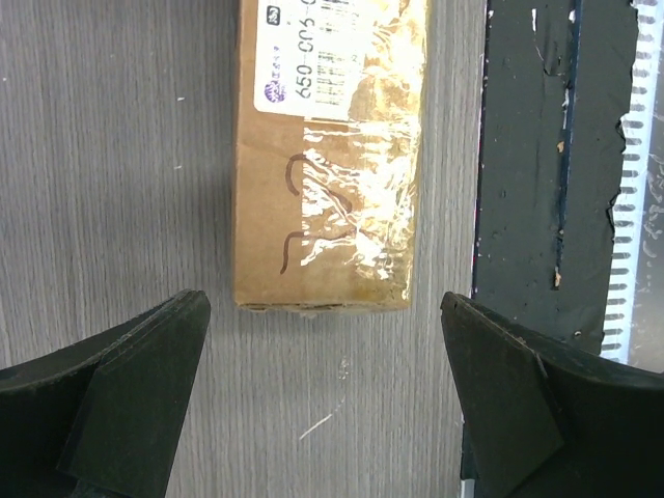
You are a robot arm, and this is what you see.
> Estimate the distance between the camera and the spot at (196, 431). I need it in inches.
9.1 inches
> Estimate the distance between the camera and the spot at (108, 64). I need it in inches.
7.8 inches
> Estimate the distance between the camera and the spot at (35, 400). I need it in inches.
2.5 inches
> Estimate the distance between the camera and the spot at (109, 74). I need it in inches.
7.8 inches
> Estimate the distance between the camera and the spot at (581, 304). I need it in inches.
10.8 inches
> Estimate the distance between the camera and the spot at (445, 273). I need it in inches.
10.0 inches
